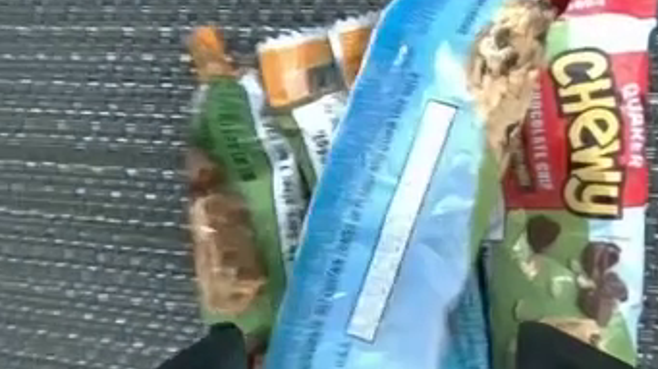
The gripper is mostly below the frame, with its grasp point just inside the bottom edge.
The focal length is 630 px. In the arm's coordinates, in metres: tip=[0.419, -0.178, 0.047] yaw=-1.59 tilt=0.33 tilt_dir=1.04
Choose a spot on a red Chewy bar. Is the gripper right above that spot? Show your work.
Red Chewy bar: pixel (581, 159)
Where the gripper would land: (404, 339)
Offset right in the image ≈ 0.030 m
Offset up in the image ≈ 0.032 m
Image right, in the arm's axes = (cos(yaw), sin(yaw)) = (cos(-1.59), sin(-1.59)) = (-0.019, -1.000)
Image up, in the arm's axes = (-sin(yaw), cos(yaw)) = (1.000, -0.019)
Move = offset right × image right + offset up × image up = 0.030 × (-0.019, -1.000) + 0.032 × (1.000, -0.019) = (0.031, -0.031) m
New position = tip + move = (0.419, -0.178) + (0.031, -0.031) = (0.450, -0.209) m
Length of the move = √(0.031² + (-0.031)²) = 0.044 m
Lined up (within 0.02 m)? 0.044 ≥ 0.02, so no
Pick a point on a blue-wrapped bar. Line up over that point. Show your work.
Blue-wrapped bar: pixel (388, 273)
Where the gripper would land: (404, 339)
Offset right in the image ≈ -0.003 m
Offset up in the image ≈ 0.012 m
Image right, in the arm's axes = (cos(yaw), sin(yaw)) = (cos(-1.59), sin(-1.59)) = (-0.019, -1.000)
Image up, in the arm's axes = (-sin(yaw), cos(yaw)) = (1.000, -0.019)
Move = offset right × image right + offset up × image up = -0.003 × (-0.019, -1.000) + 0.012 × (1.000, -0.019) = (0.012, 0.003) m
New position = tip + move = (0.419, -0.178) + (0.012, 0.003) = (0.431, -0.175) m
Length of the move = √(0.012² + 0.003²) = 0.012 m
Lined up to begin with (within 0.02 m)? 0.012 < 0.02, so yes
